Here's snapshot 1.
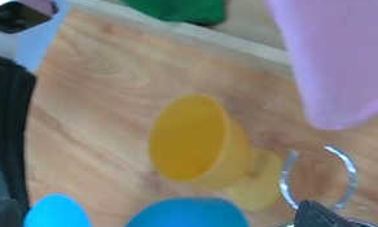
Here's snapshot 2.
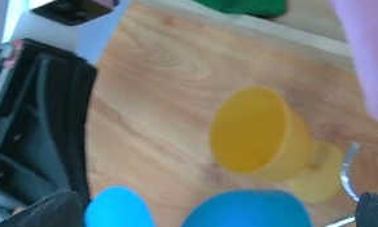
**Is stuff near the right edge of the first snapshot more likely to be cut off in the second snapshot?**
yes

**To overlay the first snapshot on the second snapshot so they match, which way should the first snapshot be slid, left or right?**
right

